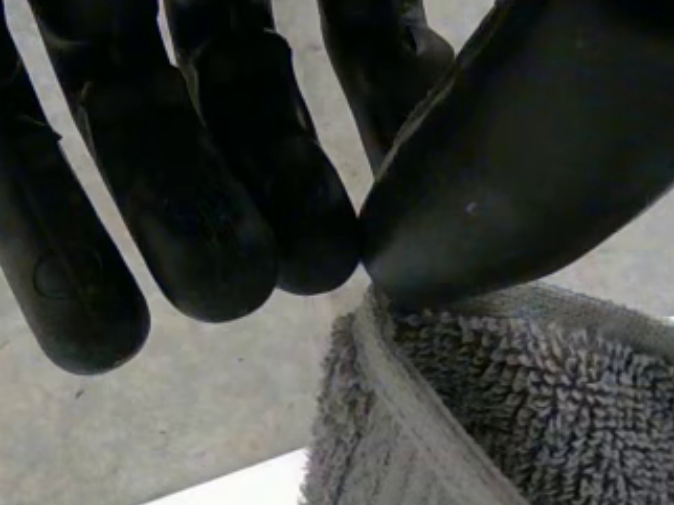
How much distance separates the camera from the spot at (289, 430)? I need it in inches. 26.9
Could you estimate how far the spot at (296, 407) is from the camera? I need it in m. 0.684
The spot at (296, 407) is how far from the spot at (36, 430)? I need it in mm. 208
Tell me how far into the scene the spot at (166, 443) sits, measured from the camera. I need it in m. 0.644
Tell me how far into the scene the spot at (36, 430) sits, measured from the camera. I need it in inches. 23.9
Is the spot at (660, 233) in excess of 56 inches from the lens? no
